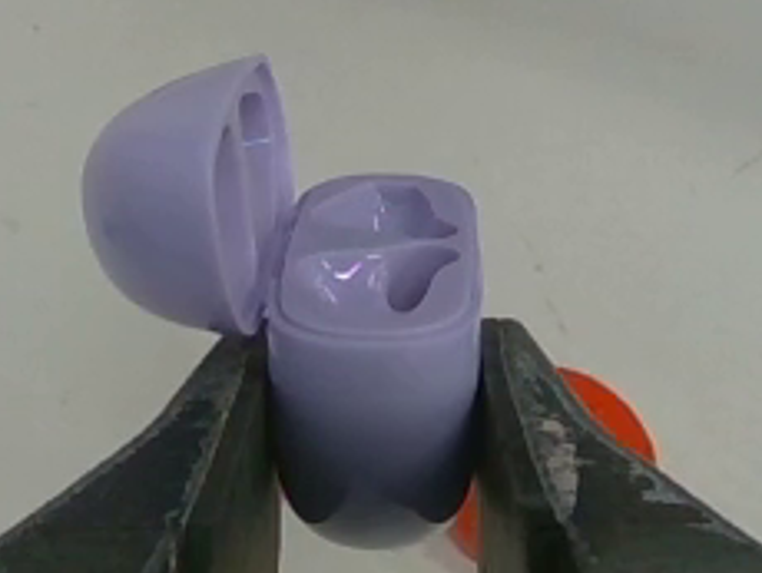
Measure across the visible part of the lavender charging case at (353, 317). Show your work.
Physical size ≈ 4.6 cm
Opposite edges: (170, 87), (473, 468)
Size in the image = √((473 − 170)² + (468 − 87)²) = 487 px
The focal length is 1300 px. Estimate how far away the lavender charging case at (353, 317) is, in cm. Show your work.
Depth = focal length × physical size ÷ size in the image = 1300 × 4.6 ÷ 487 = 12.3 cm
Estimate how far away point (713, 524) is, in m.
0.090
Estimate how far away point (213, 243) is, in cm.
11.6
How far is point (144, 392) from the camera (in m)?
0.296
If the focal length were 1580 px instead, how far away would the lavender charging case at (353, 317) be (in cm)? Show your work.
Depth = focal length × physical size ÷ size in the image = 1580 × 4.6 ÷ 487 = 14.9 cm
